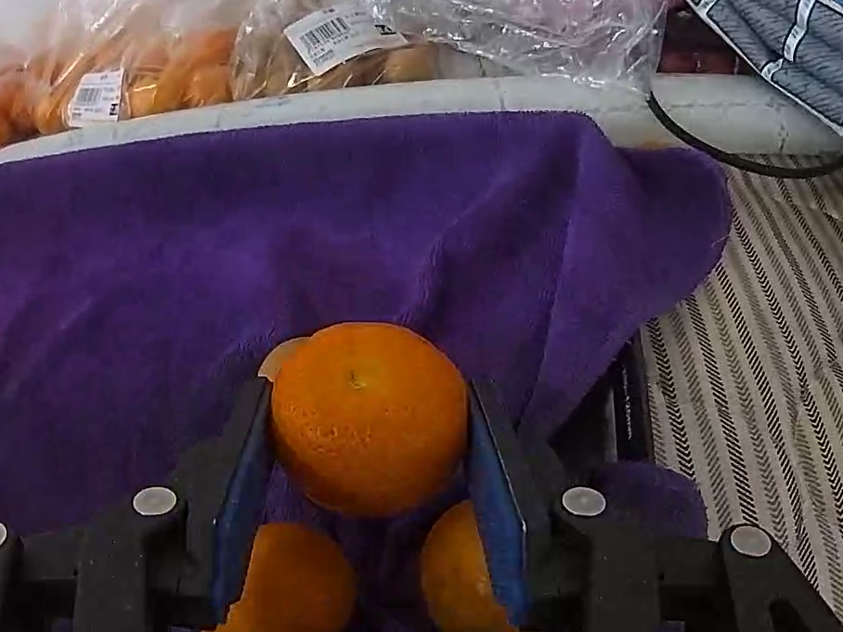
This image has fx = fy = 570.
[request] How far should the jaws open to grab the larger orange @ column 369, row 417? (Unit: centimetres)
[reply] 3.7 centimetres
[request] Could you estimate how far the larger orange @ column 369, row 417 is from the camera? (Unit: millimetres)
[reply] 100 millimetres
